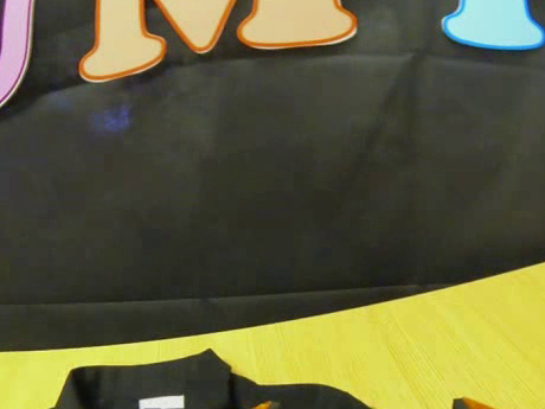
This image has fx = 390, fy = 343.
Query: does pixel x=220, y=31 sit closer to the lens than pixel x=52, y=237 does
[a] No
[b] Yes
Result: [b] Yes
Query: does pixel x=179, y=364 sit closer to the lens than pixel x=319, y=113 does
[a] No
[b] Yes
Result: [b] Yes
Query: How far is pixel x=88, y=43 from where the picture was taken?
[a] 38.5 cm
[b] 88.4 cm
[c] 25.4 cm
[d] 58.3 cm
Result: [a] 38.5 cm
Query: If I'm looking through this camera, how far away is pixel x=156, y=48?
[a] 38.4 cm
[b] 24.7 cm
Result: [a] 38.4 cm
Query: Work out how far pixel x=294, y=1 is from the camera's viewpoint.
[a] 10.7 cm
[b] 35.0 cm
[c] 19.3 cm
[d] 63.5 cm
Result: [b] 35.0 cm
